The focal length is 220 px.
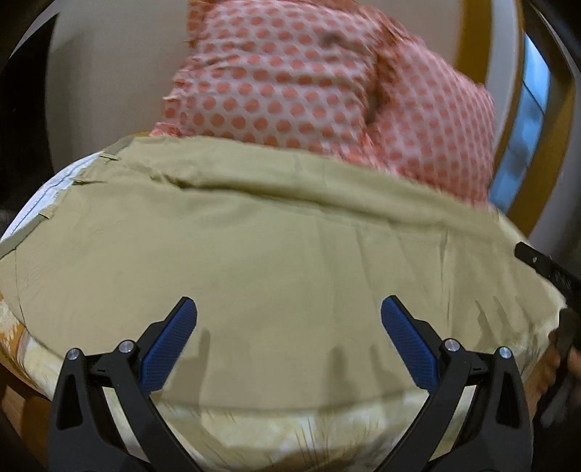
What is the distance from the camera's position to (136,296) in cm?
12.1

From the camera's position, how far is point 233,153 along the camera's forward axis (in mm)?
324

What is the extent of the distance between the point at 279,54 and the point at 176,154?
0.29 metres

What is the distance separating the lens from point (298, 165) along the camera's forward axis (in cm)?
32.9

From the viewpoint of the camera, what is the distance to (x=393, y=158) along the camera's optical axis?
0.45m

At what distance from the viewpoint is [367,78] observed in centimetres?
38.4

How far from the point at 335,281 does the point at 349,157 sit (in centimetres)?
33.4

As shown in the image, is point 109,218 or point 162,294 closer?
point 162,294

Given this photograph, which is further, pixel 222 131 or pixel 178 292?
pixel 222 131

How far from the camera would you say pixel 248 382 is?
0.10 meters

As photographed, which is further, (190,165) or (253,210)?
(190,165)

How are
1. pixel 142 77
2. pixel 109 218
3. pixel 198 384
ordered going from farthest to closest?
pixel 142 77, pixel 109 218, pixel 198 384

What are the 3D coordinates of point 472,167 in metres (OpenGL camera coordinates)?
(0.468, 0.181, -0.402)

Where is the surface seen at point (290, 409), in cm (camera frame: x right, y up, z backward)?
(0.0, -9.0, -9.1)

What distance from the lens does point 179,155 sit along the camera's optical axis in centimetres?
30.6

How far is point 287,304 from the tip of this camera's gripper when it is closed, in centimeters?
2.0

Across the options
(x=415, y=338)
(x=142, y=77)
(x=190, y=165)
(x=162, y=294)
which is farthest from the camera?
(x=142, y=77)

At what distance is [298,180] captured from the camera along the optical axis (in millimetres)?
275

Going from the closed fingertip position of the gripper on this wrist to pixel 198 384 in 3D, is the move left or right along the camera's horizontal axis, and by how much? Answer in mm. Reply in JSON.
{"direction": "left", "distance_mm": 48}

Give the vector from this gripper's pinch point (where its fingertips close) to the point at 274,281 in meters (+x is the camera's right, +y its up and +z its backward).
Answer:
(-0.011, 0.003, -0.031)

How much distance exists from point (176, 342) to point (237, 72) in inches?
18.33

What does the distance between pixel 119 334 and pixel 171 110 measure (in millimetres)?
509

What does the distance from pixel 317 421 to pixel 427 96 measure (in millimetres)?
598

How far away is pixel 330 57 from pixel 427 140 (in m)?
0.29

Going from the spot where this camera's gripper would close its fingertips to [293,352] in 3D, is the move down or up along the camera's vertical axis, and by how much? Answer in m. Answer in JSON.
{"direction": "down", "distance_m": 0.033}

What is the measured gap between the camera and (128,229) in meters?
0.17

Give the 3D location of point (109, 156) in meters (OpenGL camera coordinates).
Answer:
(-0.331, 0.149, -0.285)
